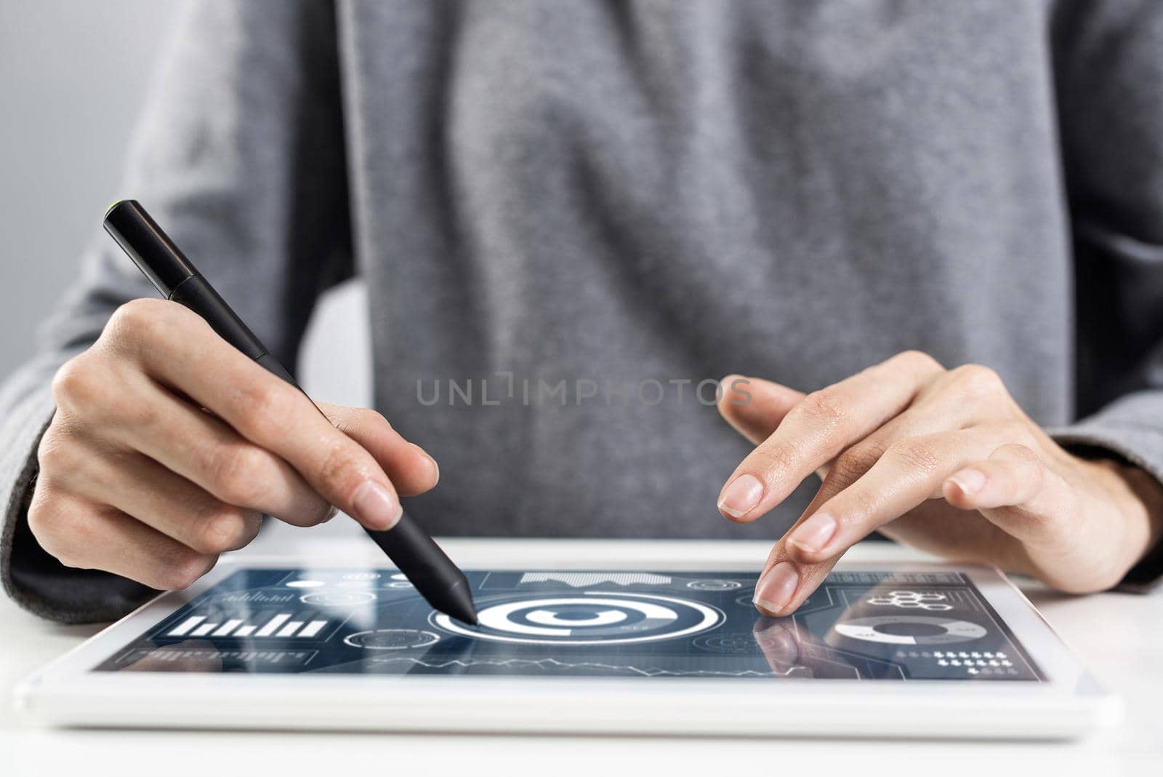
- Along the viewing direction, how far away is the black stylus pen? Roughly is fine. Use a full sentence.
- The range from the camera to the black stylus pen is 363mm.
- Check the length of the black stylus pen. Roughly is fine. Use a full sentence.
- In real life, the black stylus pen is about 139mm long.
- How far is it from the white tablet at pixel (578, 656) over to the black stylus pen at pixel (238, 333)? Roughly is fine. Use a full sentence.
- The vector from the white tablet at pixel (578, 656) to the black stylus pen at pixel (238, 333) has a length of 119mm.
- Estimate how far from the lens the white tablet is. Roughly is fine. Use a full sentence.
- From the lens, the white tablet is about 331mm away.
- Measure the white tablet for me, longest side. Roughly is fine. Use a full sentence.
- End to end, the white tablet spans about 247mm.
